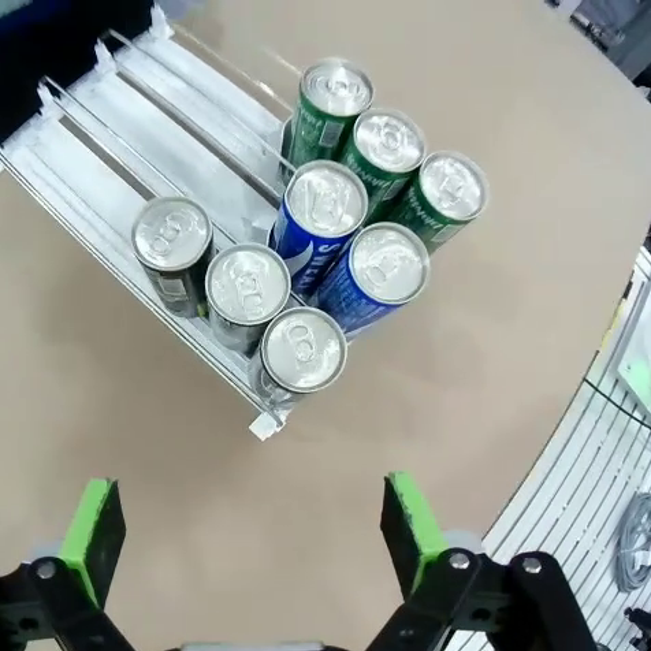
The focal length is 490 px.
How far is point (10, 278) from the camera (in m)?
0.410
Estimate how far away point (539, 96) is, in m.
0.501
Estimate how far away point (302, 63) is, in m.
0.472
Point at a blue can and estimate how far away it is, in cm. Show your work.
Position in the image: (383, 270)
Opposite edges: (347, 251), (402, 304)
Size in the image = sqrt((402 - 347)^2 + (304 - 251)^2) = 76 px
Real size: about 4.6 cm
Distance from the camera = focal length * real size / size in the image = 490 * 4.6 / 76 = 29.7 cm
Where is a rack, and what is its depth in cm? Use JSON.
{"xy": [156, 123], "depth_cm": 44.2}
